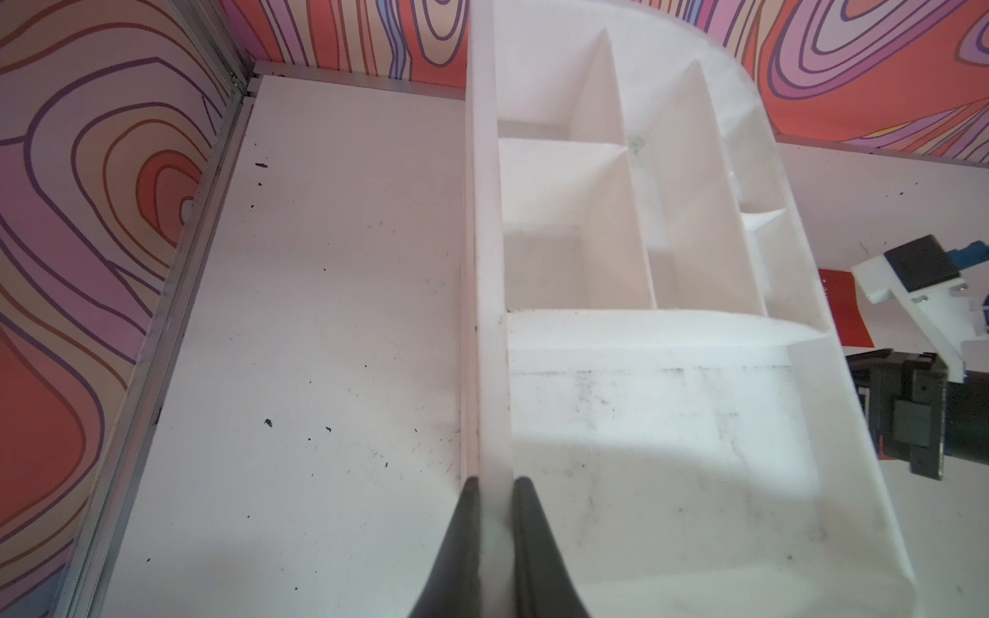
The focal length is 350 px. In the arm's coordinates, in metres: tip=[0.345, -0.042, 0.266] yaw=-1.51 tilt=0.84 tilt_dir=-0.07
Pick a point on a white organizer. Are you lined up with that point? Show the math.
White organizer: at (642, 417)
Spot straight below the gripper: (497, 498)
Offset right in the image ≈ 0.076 m
Offset up in the image ≈ 0.022 m
Image right, in the arm's axes = (cos(yaw), sin(yaw)) = (cos(-1.51), sin(-1.51)) = (0.061, -0.998)
Image up, in the arm's axes = (-sin(yaw), cos(yaw)) = (0.998, 0.061)
Move = offset right * image right + offset up * image up = 0.076 * (0.061, -0.998) + 0.022 * (0.998, 0.061) = (0.027, -0.075) m
Goal = tip + move = (0.345, -0.042) + (0.027, -0.075) = (0.372, -0.117) m
Length of the move = sqrt(0.027^2 + (-0.075)^2) = 0.080 m
Lined up (within 0.02 m)? 0.080 >= 0.02, so no
